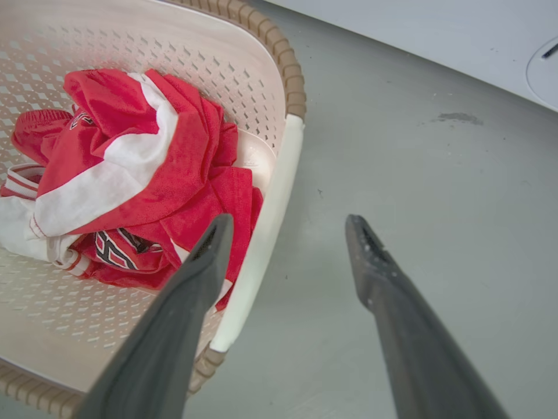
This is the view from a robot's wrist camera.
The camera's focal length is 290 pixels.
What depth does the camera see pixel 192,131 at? 9.7 in
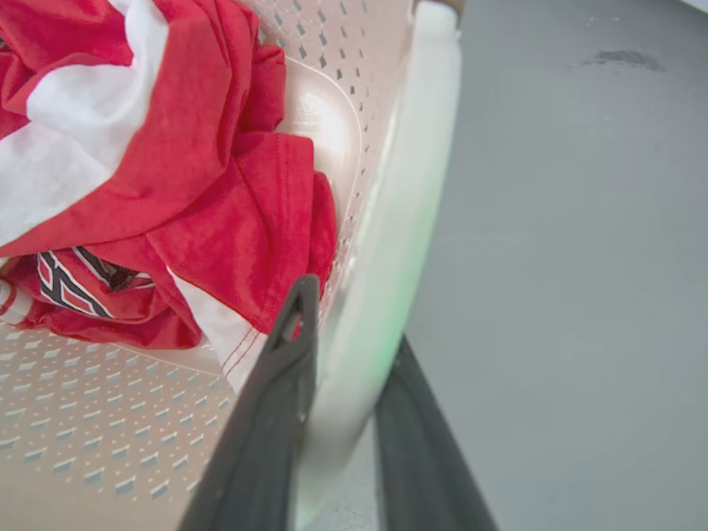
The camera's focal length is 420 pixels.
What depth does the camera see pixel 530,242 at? 10.5 in
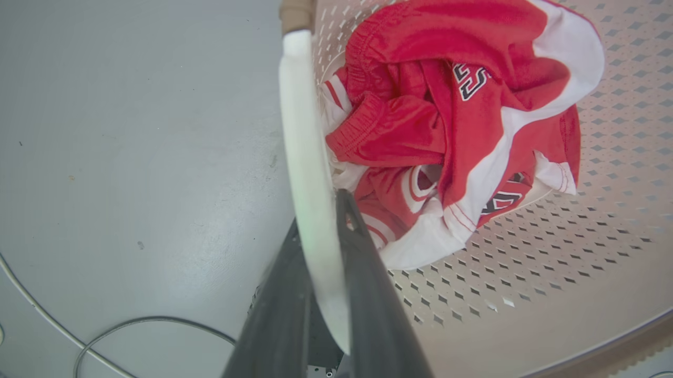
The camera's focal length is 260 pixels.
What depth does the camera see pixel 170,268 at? 12.2 in
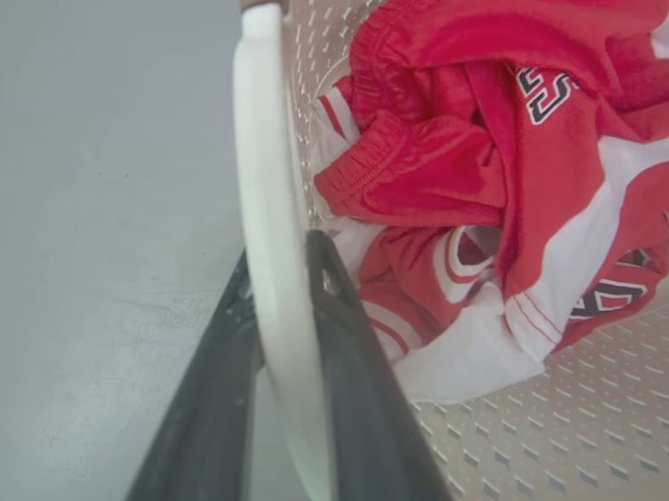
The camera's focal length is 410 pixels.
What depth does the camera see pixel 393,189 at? 7.5 in
